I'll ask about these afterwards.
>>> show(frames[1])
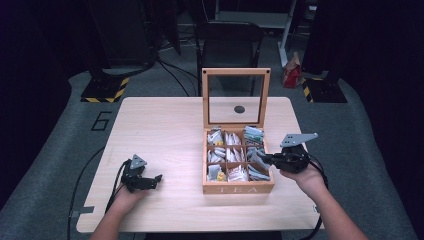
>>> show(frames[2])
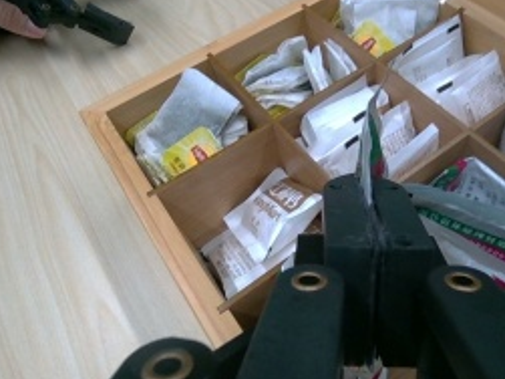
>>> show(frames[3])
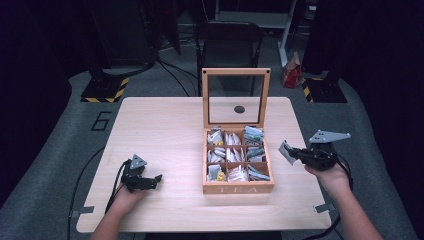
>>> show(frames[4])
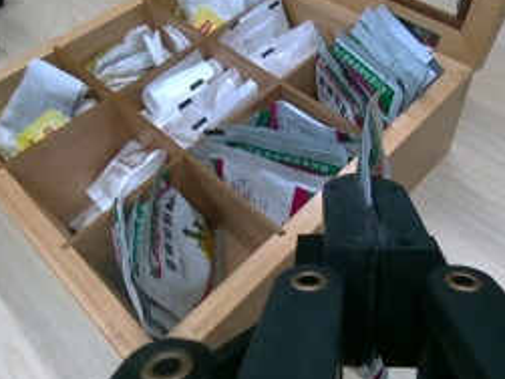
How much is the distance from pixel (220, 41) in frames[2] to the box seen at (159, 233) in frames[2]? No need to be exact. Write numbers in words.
Thirteen centimetres
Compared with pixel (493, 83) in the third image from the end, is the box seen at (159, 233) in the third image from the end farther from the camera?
No
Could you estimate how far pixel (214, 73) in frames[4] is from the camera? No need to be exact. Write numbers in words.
Twenty-nine centimetres
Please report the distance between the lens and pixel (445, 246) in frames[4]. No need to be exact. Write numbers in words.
Twenty-six centimetres
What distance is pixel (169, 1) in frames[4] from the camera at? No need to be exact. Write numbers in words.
Thirty-four centimetres
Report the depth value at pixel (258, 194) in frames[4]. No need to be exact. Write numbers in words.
Twenty-three centimetres
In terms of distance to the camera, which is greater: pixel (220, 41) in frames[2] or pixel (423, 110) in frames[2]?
Pixel (220, 41) in frames[2]
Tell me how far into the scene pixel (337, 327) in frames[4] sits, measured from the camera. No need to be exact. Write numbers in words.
Six centimetres
